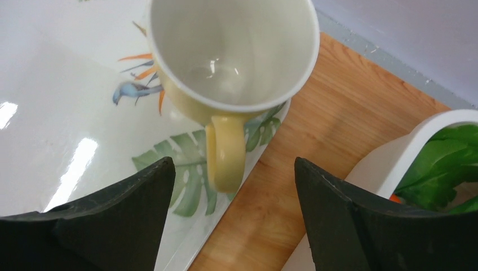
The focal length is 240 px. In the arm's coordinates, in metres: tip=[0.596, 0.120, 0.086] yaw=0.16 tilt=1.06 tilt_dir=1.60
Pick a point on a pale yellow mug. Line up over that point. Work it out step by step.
Pale yellow mug: at (231, 62)
Where the gripper would land: (226, 163)
Gap right in the image ≈ 0.009 m
Gap up in the image ≈ 0.082 m
Image right, in the arm's axes = (cos(yaw), sin(yaw)) = (cos(0.16), sin(0.16)) = (0.987, 0.159)
Image up, in the arm's axes = (-sin(yaw), cos(yaw)) = (-0.159, 0.987)
Move = gap right × image right + gap up × image up = 0.009 × (0.987, 0.159) + 0.082 × (-0.159, 0.987) = (-0.004, 0.082) m
Target = tip + move = (0.596, 0.120) + (-0.004, 0.082) = (0.592, 0.202) m
Length of the move = √((-0.004)² + 0.082²) = 0.082 m
Lined up to begin with (within 0.02 m)? 0.082 ≥ 0.02, so no
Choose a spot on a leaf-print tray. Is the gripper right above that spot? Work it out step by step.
Leaf-print tray: at (67, 141)
Where the gripper would land: (226, 163)
Gap right in the image ≈ -0.113 m
Gap up in the image ≈ 0.017 m
Image right, in the arm's axes = (cos(yaw), sin(yaw)) = (cos(0.16), sin(0.16)) = (0.987, 0.159)
Image up, in the arm's axes = (-sin(yaw), cos(yaw)) = (-0.159, 0.987)
Move = gap right × image right + gap up × image up = -0.113 × (0.987, 0.159) + 0.017 × (-0.159, 0.987) = (-0.114, -0.001) m
Target = tip + move = (0.596, 0.120) + (-0.114, -0.001) = (0.482, 0.119) m
Length of the move = √((-0.114)² + (-0.001)²) = 0.114 m
Lined up (within 0.02 m)? 0.114 ≥ 0.02, so no
